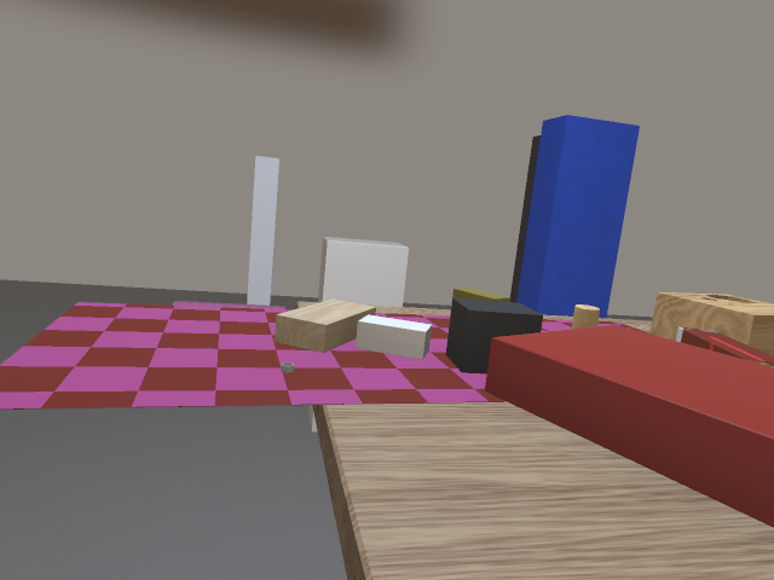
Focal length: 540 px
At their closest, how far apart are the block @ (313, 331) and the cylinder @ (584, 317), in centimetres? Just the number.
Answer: 25
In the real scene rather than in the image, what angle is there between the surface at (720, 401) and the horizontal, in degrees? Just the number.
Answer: 0
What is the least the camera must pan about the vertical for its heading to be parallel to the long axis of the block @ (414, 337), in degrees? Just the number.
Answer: 76
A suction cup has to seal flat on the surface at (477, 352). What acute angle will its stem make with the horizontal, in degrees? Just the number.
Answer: 0
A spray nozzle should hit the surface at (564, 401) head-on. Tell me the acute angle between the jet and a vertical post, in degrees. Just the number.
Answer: 90
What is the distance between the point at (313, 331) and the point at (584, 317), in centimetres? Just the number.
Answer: 33
